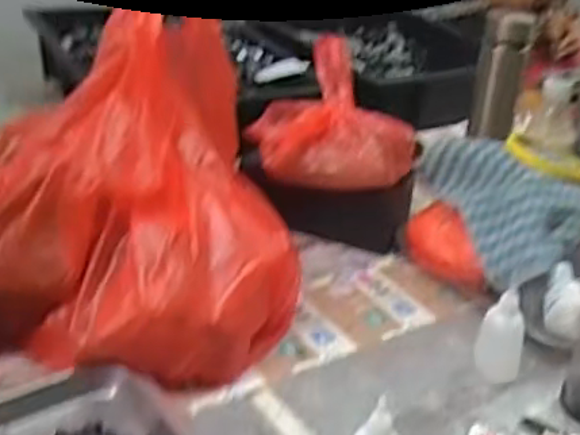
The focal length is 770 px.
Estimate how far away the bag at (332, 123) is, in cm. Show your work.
Endpoints: (314, 43), (411, 170)
True span ≈ 17.9 cm
Apparent span = √((411 − 314)² + (170 − 43)²) = 160 px
Depth = focal length × true span / apparent span = 770 × 17.9 / 160 = 86.1 cm
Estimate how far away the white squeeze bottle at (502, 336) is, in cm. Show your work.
Endpoints: (511, 288), (496, 384)
True span ≈ 8.5 cm
Apparent span = √((511 − 496)² + (384 − 288)²) = 97 px
Depth = focal length × true span / apparent span = 770 × 8.5 / 97 = 67.5 cm
